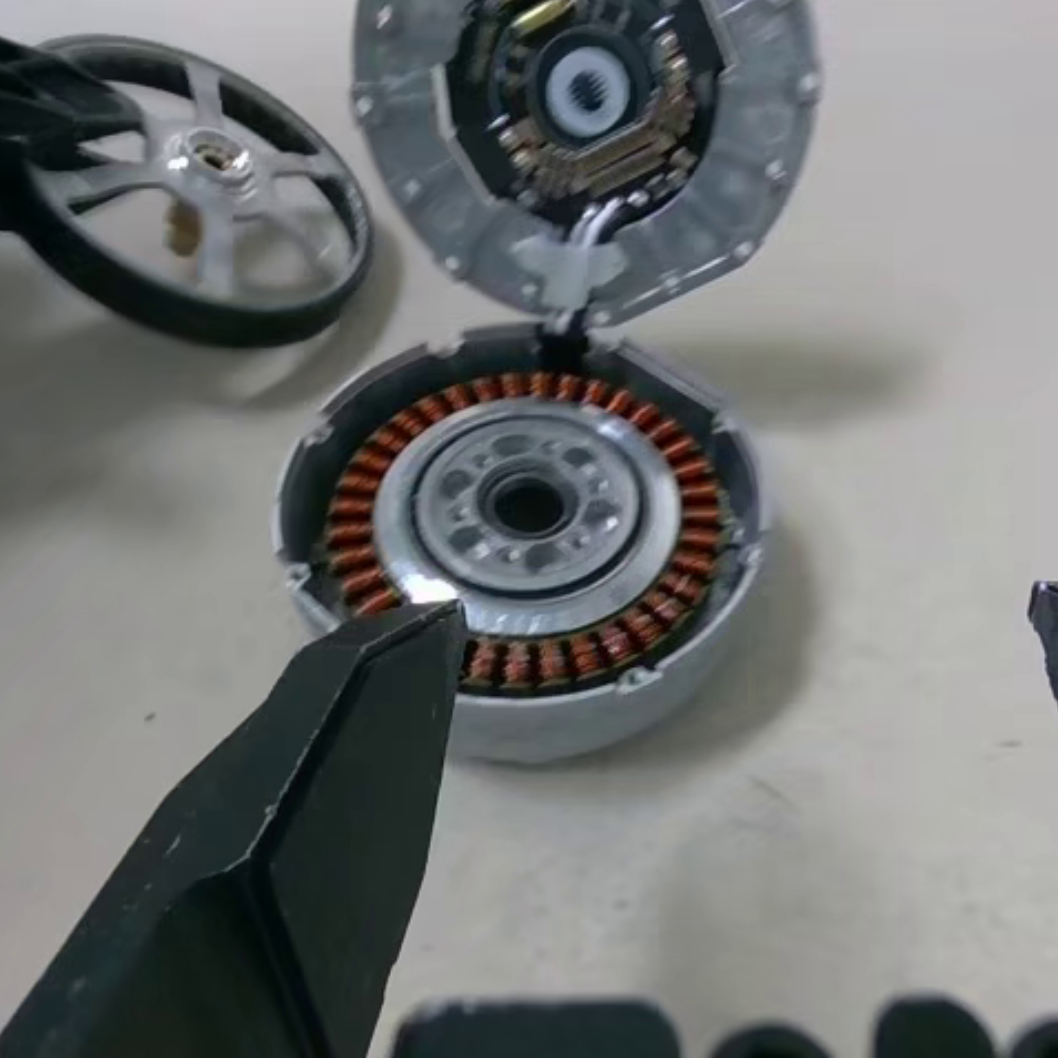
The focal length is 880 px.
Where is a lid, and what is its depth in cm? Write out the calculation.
Location: (586, 149)
Edges: (375, 159), (801, 159)
Apparent size = 801 - 375 = 426 px
Real size ~ 8.8 cm
Distance = focal length * real size / apparent size = 880 * 8.8 / 426 = 18.2 cm
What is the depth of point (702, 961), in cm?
14.8
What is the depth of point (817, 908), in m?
0.15
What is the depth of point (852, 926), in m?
0.15
